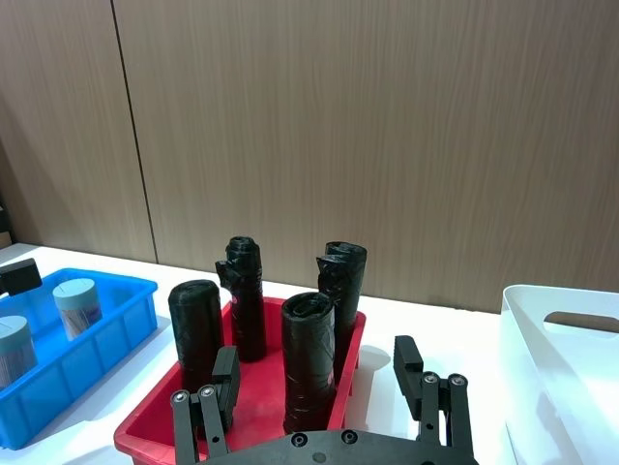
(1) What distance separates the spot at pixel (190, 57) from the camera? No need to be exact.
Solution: ~59 cm
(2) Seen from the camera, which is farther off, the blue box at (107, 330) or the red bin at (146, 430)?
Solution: the blue box
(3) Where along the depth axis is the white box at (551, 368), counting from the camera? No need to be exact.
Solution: ~45 cm
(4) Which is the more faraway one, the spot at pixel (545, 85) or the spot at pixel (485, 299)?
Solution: the spot at pixel (485, 299)
